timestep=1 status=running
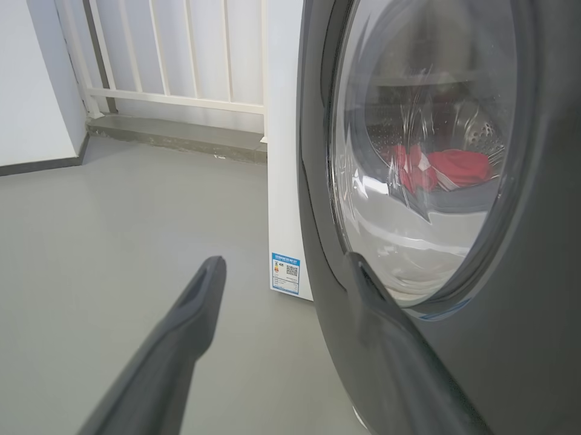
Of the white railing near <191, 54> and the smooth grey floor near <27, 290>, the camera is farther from the white railing.
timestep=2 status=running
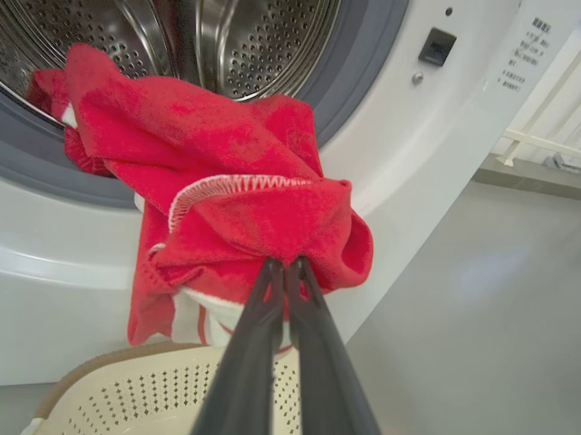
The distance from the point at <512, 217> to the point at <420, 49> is 1.188 m.
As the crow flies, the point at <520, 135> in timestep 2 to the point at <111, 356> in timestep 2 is 1.619 m.
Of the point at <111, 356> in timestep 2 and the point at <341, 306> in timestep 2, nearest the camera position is the point at <111, 356> in timestep 2.
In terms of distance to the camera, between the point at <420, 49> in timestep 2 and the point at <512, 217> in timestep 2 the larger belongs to the point at <512, 217> in timestep 2.
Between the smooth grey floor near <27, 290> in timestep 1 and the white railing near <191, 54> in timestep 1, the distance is 0.981 m.
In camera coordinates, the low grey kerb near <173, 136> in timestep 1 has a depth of 1.338 m.
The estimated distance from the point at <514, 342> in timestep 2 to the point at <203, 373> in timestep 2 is 0.672 m.
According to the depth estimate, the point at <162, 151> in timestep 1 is 1.453 m from the camera.
